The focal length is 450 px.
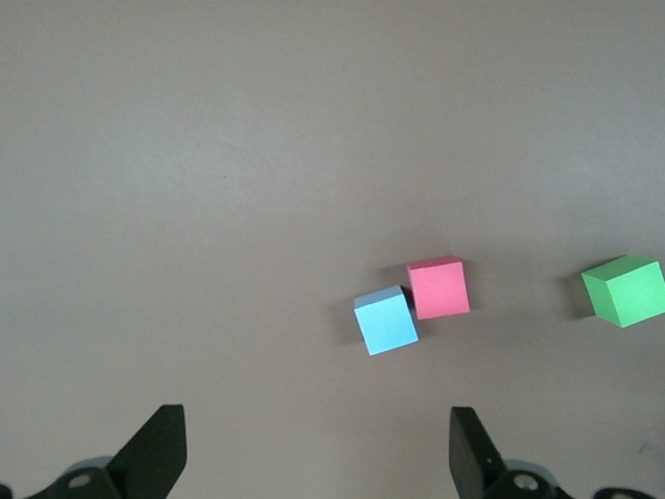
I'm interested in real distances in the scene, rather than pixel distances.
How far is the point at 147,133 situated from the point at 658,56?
2.066 ft

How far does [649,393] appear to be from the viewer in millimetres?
571

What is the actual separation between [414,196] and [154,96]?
1.143ft

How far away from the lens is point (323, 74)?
0.558 meters

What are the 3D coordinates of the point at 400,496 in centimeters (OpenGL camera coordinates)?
(9.4, -34.0, -60.8)

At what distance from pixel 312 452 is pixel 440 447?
0.174 metres

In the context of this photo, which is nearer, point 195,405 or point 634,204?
point 634,204

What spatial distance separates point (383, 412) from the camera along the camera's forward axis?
23.50 inches

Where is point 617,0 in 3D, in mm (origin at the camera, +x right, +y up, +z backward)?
(336, 294, -528)

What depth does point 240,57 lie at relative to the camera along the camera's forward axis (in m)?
0.562

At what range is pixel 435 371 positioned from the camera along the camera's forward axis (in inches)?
23.08

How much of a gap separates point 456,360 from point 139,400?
43.3 cm

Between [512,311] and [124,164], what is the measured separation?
1.745 ft

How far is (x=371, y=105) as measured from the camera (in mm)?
558

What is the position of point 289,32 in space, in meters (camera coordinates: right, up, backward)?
(-0.051, 0.264, -0.556)

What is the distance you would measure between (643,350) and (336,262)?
16.27 inches

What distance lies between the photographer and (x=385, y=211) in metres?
0.570

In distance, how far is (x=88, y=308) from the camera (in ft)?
1.998

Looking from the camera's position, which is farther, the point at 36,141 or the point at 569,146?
the point at 36,141

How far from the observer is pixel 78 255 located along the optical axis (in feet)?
1.975
